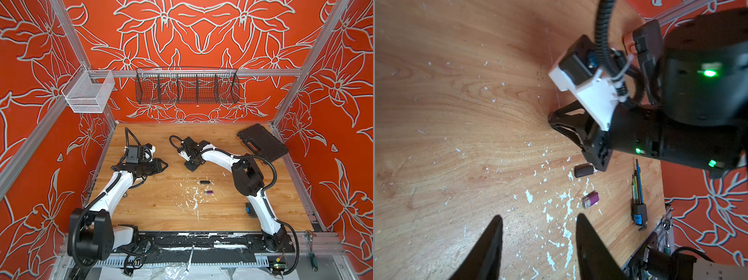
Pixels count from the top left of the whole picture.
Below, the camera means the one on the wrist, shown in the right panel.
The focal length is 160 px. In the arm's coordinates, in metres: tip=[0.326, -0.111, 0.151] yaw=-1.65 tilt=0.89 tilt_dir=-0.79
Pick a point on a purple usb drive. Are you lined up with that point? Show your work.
Purple usb drive: pixel (591, 199)
Where the gripper would land if lowered straight down: (472, 189)
Offset right in the picture ≈ 0.232 m
Offset up in the picture ≈ -0.043 m
Picture right, in the arm's axes = (cos(yaw), sin(yaw)) = (cos(-1.65), sin(-1.65)) = (-0.079, -0.997)
Picture up, in the arm's axes = (-sin(yaw), cos(yaw)) = (0.997, -0.079)
Move = offset right × picture right + offset up × picture up = 0.232 × (-0.079, -0.997) + (-0.043) × (0.997, -0.079) = (-0.061, -0.228) m
New position = tip + move = (0.326, -0.111) + (-0.061, -0.228) = (0.265, -0.339) m
Distance to move = √((-0.061)² + (-0.228)²) = 0.236 m
Lined up (within 0.02 m)? 0.236 ≥ 0.02, so no
